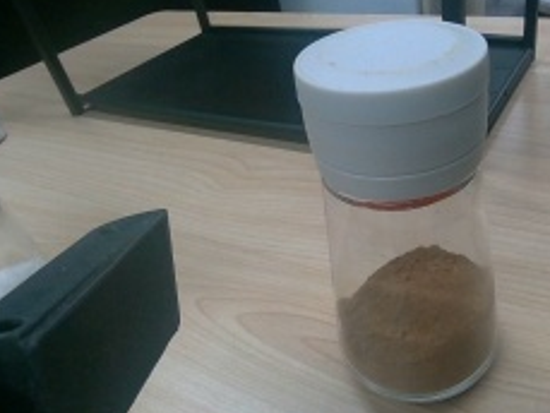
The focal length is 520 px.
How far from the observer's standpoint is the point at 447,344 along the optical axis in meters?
0.206

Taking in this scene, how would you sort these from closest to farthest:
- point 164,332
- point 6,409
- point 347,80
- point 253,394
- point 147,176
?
point 6,409
point 164,332
point 347,80
point 253,394
point 147,176

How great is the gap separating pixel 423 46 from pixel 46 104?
0.602 meters

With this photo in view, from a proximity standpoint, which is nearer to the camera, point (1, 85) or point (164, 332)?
point (164, 332)

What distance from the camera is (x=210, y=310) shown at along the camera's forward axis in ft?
1.033

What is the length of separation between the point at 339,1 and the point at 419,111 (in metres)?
1.989

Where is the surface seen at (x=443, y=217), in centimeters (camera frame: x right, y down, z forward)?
(5.9, 0.4, 17.8)

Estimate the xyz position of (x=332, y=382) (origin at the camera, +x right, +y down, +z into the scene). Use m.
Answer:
(0.028, 0.085, 0.252)

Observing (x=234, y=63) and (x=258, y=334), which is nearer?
(x=258, y=334)

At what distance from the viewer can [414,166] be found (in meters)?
0.161

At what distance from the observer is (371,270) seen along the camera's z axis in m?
0.192

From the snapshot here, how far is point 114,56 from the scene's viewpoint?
2.612 feet

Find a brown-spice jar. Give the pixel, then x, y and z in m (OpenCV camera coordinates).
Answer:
[404, 205], at (0.044, 0.000, 0.172)

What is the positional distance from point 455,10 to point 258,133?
0.217 m

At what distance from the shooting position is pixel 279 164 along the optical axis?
1.397 feet

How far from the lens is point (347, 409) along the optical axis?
0.239 m

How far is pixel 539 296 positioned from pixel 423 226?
12.9cm

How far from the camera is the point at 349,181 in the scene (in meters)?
0.172
